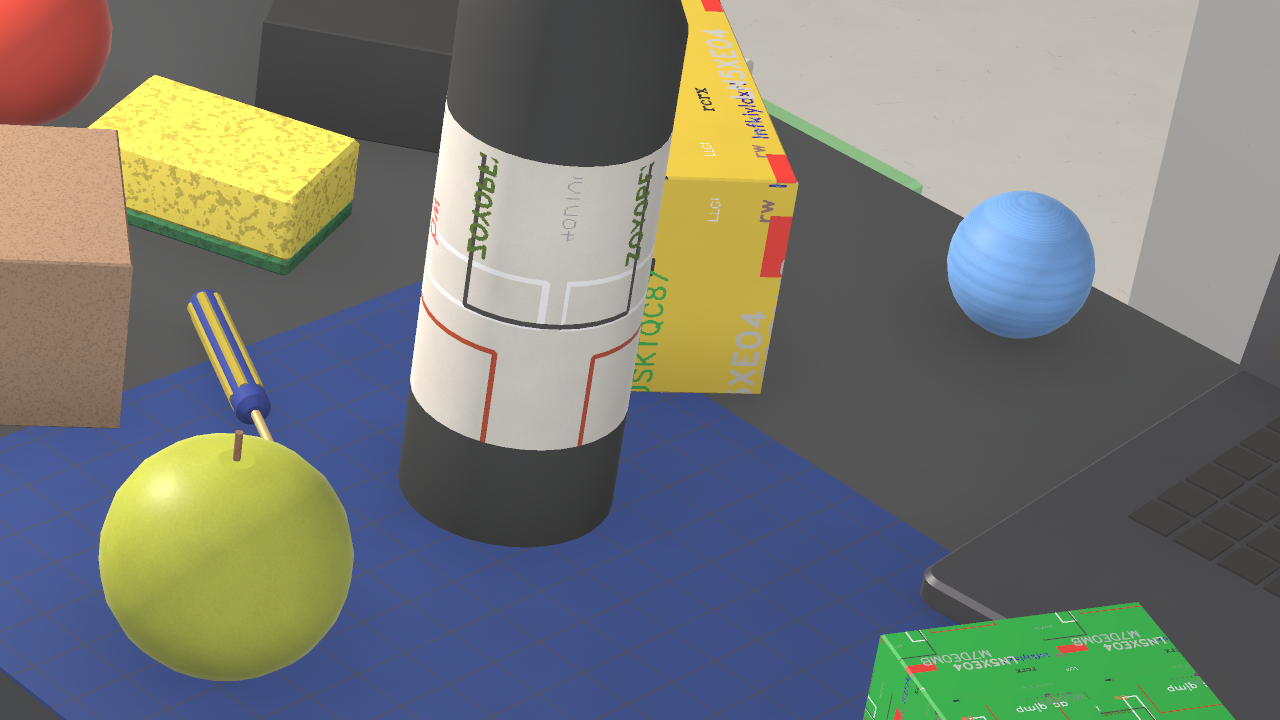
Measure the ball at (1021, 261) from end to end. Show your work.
Physical size ≈ 5.6 cm
Edges: (1021, 191), (1021, 338)
Size in pixels = 338 - 191 = 147 px
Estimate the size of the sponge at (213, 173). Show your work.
Physical size ≈ 9.5 cm
Edges: (119, 143), (348, 216)
Size in pixels = √((348 - 119)² + (216 - 143)²) = 240 px
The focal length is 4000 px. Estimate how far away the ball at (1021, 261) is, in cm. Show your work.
Depth = focal length × physical size / size in pixels = 4000 × 5.6 / 147 = 152.4 cm
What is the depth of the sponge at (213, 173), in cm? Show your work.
Depth = focal length × physical size / size in pixels = 4000 × 9.5 / 240 = 158.3 cm
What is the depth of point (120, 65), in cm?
163.7
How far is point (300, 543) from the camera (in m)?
1.250
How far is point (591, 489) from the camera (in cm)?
137.7
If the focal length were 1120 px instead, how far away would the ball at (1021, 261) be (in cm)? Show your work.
Depth = focal length × physical size / size in pixels = 1120 × 5.6 / 147 = 42.7 cm
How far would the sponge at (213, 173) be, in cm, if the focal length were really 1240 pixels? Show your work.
Depth = focal length × physical size / size in pixels = 1240 × 9.5 / 240 = 49.1 cm
